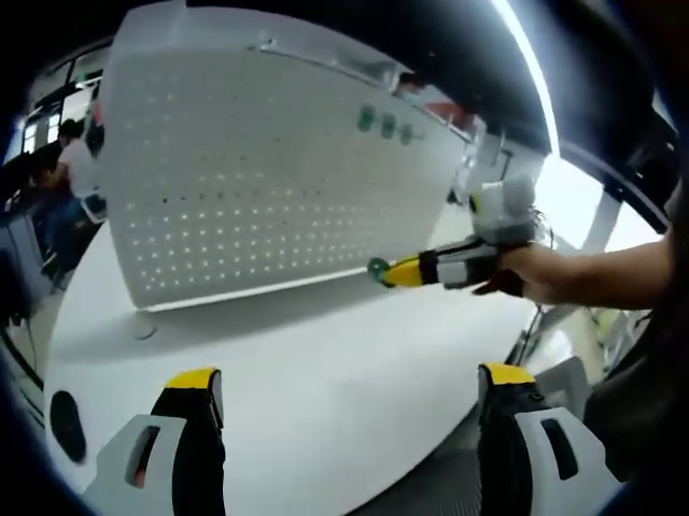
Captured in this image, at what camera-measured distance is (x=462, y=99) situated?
116.99 inches

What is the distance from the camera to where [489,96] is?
2.580m

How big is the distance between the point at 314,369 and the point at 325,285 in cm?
19.3

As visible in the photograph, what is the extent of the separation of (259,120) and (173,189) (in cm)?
13.8

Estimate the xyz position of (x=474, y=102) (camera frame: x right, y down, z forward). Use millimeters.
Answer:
(2346, -2973, 2971)

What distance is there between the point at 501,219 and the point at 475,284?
0.237 feet

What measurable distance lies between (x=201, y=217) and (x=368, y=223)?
307 millimetres

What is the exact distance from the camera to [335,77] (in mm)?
243

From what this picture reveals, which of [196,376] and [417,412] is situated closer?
[196,376]

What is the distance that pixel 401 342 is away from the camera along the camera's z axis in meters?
0.367

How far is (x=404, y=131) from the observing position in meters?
0.367

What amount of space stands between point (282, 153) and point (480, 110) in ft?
15.474

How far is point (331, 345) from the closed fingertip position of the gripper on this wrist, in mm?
220

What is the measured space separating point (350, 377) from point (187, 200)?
320mm

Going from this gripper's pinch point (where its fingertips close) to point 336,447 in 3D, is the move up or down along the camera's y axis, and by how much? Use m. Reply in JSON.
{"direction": "down", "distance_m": 0.158}

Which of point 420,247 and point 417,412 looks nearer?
point 417,412

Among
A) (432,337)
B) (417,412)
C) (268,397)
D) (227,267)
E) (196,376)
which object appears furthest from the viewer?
(432,337)

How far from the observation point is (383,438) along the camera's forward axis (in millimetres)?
216

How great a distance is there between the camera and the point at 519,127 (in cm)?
289.1

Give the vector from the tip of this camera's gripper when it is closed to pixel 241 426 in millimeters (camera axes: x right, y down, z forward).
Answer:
(-116, 133, 64)

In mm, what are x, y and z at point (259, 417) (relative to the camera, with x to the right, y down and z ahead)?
(-101, 178, 206)

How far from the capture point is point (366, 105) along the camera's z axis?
297 mm

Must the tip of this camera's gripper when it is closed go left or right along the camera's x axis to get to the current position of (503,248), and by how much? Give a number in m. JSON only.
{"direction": "right", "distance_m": 0.161}

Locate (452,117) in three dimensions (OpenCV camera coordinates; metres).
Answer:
(1.937, -2.680, 3.269)

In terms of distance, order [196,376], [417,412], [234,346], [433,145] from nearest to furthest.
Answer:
1. [196,376]
2. [417,412]
3. [234,346]
4. [433,145]

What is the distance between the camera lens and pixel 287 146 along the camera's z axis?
0.274m

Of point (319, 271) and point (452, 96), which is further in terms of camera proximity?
point (452, 96)
